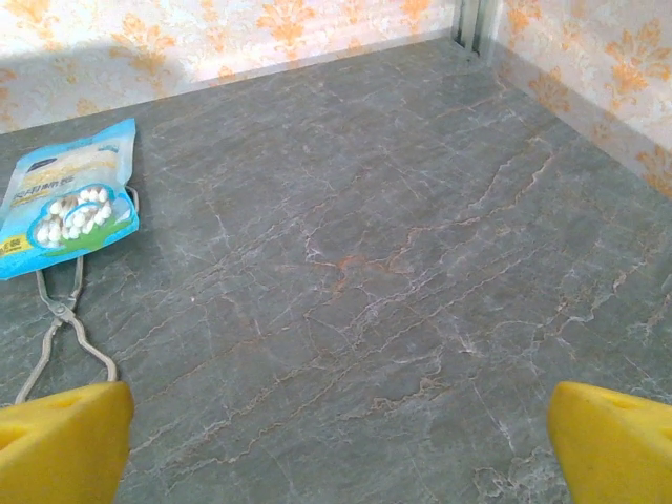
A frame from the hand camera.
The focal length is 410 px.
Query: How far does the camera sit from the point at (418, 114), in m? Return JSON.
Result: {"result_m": 0.341}
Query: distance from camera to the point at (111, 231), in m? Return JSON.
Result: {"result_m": 0.238}
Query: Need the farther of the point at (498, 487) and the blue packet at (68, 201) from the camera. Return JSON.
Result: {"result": "blue packet at (68, 201)"}
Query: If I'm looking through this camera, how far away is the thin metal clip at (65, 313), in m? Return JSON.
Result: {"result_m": 0.222}
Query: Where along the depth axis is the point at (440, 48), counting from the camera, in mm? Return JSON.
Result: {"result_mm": 423}
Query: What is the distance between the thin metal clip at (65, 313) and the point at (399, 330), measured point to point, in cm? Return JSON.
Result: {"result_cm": 18.0}
